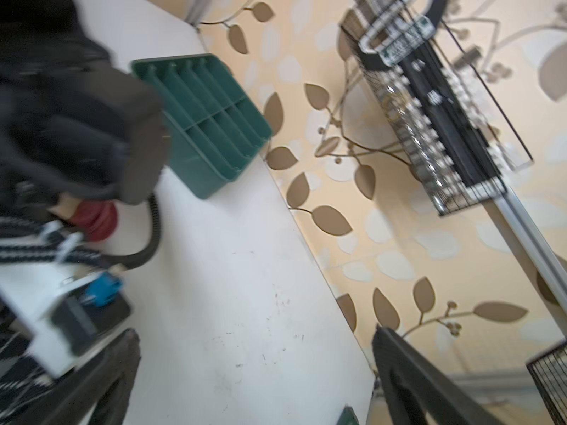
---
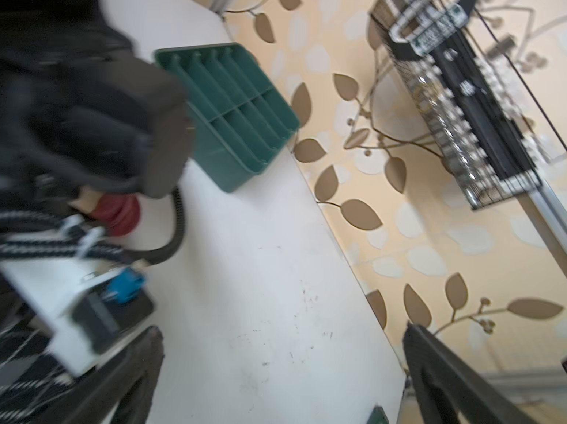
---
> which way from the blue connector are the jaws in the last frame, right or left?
right
